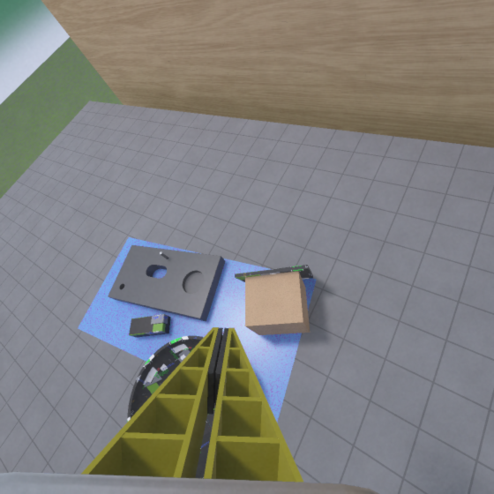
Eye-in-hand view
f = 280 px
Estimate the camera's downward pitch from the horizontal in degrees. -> 57 deg
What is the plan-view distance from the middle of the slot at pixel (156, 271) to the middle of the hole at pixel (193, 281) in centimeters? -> 8 cm
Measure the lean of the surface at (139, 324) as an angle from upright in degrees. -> 90 deg
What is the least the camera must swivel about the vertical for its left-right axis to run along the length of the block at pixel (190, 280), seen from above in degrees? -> 16 deg
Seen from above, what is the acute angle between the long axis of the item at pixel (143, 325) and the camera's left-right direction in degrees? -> 2 deg
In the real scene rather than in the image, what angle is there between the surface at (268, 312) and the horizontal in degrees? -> 0 deg
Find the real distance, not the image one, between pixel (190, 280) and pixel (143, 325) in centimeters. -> 11 cm
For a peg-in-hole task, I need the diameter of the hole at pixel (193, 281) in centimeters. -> 4 cm
